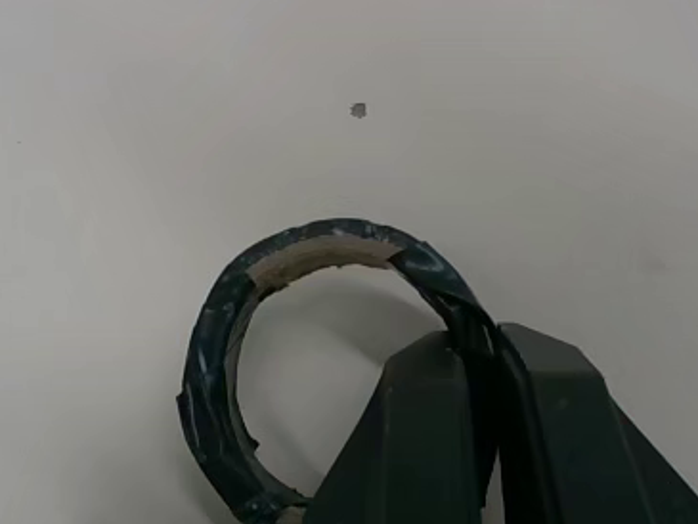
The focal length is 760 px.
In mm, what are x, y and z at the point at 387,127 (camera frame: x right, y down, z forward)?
(7, -24, 136)

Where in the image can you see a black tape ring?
(215, 354)

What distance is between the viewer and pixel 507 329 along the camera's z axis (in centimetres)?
8.6

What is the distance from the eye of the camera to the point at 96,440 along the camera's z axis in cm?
11.3

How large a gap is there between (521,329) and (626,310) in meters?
0.03

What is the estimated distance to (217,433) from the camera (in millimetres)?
97

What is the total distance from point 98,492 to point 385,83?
0.281ft

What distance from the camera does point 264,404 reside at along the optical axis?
108 mm

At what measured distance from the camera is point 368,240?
0.10 m

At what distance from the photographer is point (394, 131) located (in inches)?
5.33

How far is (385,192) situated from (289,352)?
3.3 centimetres

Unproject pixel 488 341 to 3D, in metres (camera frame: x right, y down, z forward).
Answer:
(0.017, 0.010, 0.090)

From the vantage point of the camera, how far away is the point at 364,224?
99 millimetres

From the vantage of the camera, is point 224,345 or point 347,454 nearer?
point 347,454

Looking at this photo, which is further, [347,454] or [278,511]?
[278,511]

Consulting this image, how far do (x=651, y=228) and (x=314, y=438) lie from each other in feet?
0.21

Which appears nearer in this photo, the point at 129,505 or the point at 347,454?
the point at 347,454

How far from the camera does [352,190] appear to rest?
12.8 centimetres
